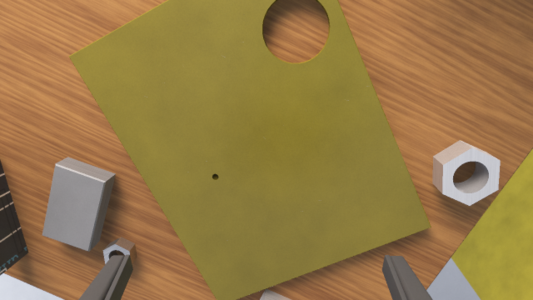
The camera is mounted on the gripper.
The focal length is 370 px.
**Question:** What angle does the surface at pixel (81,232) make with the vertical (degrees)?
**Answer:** 90

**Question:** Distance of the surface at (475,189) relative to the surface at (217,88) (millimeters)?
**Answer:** 168

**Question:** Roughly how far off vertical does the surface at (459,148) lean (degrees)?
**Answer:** 0

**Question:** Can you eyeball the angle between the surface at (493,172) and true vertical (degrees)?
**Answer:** 89

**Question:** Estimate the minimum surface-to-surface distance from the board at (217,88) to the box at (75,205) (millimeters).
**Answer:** 20

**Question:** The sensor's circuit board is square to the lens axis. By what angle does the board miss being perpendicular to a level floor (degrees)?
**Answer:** 73

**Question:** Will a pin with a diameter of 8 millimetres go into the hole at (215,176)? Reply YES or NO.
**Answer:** NO

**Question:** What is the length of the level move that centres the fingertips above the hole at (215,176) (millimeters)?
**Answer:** 36

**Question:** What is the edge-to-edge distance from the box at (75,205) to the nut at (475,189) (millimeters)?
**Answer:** 210

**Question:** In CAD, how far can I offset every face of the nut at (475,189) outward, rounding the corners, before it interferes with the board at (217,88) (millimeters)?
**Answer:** 12

